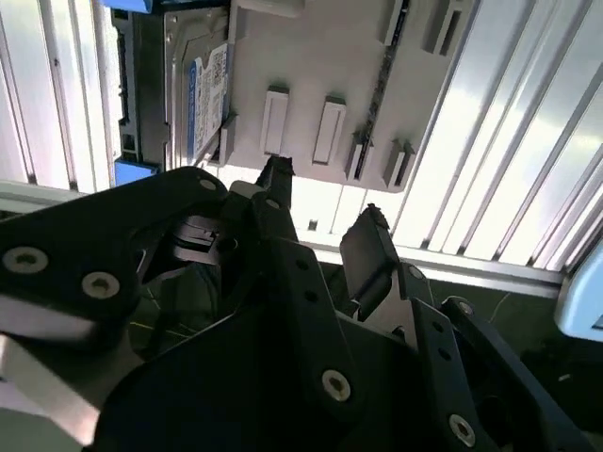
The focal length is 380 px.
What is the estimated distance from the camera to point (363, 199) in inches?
14.37

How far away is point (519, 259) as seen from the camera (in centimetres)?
39.4

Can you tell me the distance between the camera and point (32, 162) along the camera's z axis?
1.162 ft

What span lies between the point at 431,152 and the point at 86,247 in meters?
0.319

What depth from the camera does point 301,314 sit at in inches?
2.90

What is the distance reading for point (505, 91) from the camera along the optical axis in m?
0.307

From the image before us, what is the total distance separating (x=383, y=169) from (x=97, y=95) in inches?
10.16

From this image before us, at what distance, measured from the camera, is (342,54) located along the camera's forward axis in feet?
0.944

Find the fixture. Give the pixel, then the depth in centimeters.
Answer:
(311,56), 28.9 centimeters

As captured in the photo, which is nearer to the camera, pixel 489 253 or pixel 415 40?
pixel 415 40

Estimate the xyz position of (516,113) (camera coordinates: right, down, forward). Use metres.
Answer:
(0.185, -0.094, 0.315)

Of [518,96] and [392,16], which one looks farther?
[518,96]

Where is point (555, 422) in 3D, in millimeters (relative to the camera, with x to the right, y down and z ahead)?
(57, 44, 83)

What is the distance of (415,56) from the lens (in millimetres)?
288

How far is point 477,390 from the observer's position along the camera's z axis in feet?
0.318

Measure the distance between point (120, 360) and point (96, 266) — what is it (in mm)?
17

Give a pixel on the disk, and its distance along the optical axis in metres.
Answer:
(203, 85), 0.217 metres

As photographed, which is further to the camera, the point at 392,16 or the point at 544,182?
the point at 544,182

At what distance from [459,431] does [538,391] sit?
40 millimetres
